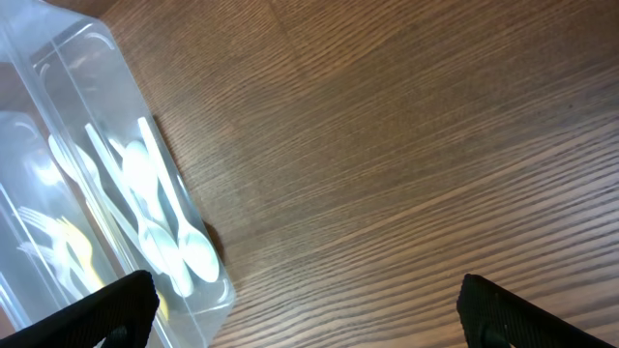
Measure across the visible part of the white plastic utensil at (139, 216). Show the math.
Real span ≈ 18.7 cm
Opposite edges: (88, 135), (189, 294)
Span in pixels = √((189 - 88)² + (294 - 135)²) = 188 px
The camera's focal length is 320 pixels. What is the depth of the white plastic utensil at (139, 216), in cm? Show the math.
Depth = focal length · real span / span in pixels = 320 · 18.7 / 188 = 31.8 cm
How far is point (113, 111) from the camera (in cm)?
29.2
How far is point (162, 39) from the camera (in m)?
0.264
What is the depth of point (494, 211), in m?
0.231
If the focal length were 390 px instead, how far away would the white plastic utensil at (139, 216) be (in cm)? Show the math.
Depth = focal length · real span / span in pixels = 390 · 18.7 / 188 = 38.8 cm
